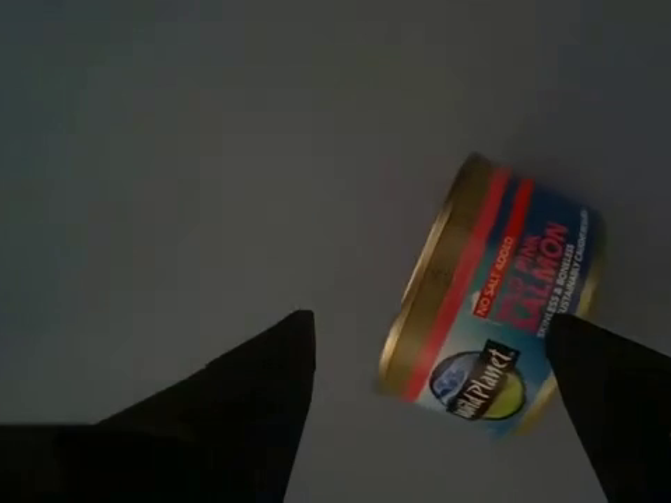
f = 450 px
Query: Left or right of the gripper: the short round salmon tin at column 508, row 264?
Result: From what I can see, right.
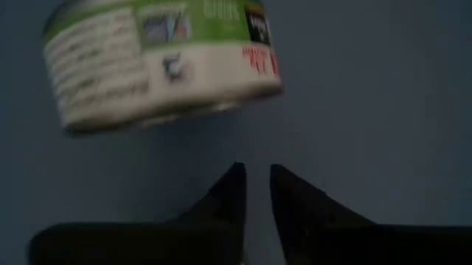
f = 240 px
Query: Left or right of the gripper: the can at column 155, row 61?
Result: From what I can see, left.
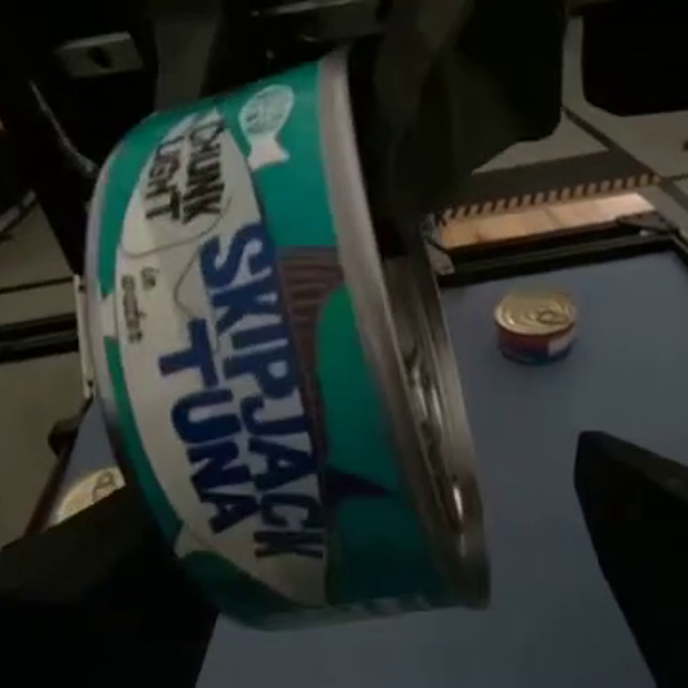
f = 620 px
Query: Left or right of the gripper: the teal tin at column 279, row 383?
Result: From what I can see, left.
